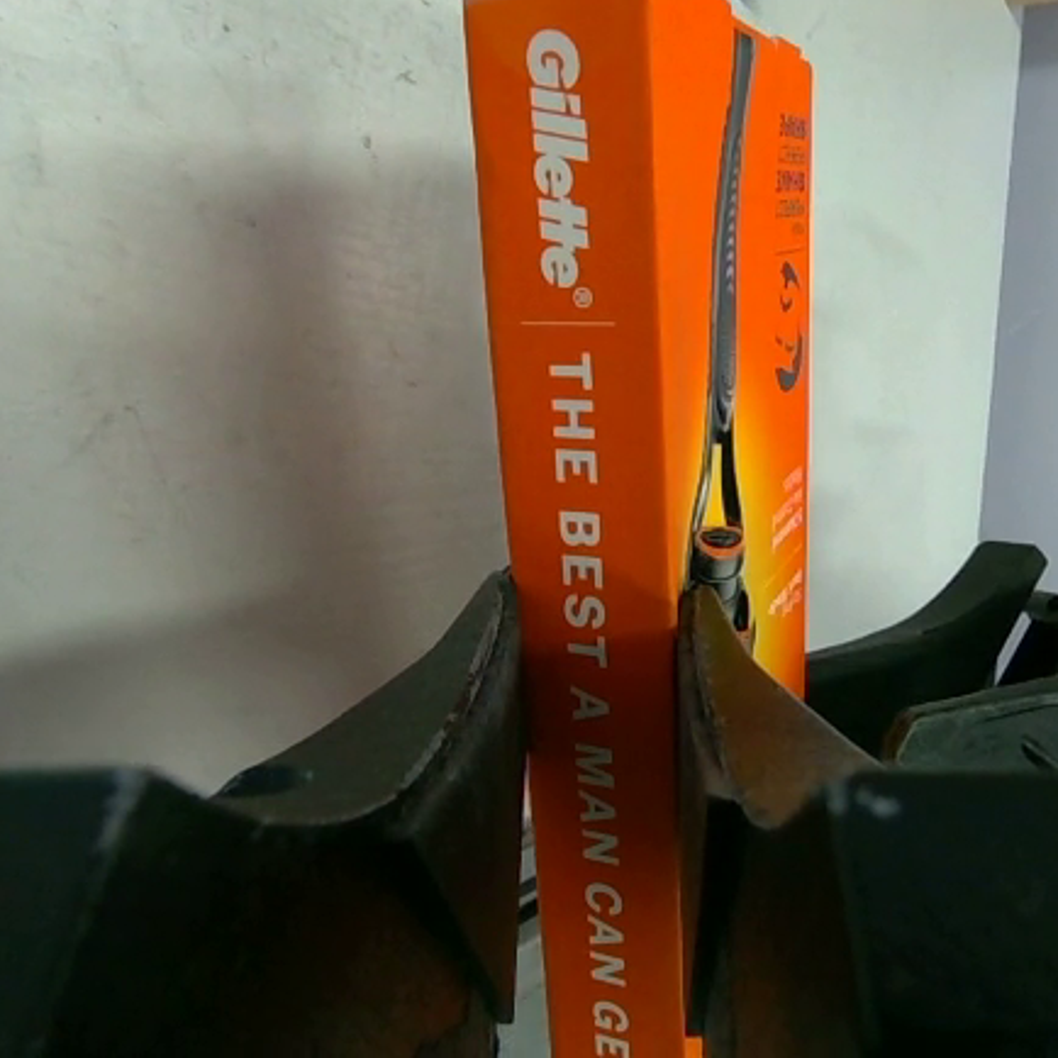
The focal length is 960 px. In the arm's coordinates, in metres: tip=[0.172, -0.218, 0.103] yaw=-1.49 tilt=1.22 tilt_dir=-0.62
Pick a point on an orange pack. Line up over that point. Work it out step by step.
Orange pack: pixel (639, 118)
Going straight down, the gripper lands at: (250, 545)
Gap right in the image ≈ -0.031 m (measured parallel to the ground, though from here the point appears right of the landing spot)
Gap up in the image ≈ 0.062 m
Image right, in the arm's axes = (cos(yaw), sin(yaw)) = (cos(-1.49), sin(-1.49)) = (0.081, -0.997)
Image up, in the arm's axes = (-sin(yaw), cos(yaw)) = (0.997, 0.081)
Move = gap right × image right + gap up × image up = -0.031 × (0.081, -0.997) + 0.062 × (0.997, 0.081) = (0.059, 0.036) m
Goal = tip + move = (0.172, -0.218) + (0.059, 0.036) = (0.231, -0.182) m
Distance to move = √(0.059² + 0.036²) = 0.069 m
Lined up before moving (within 0.02 m)? 0.069 ≥ 0.02, so no
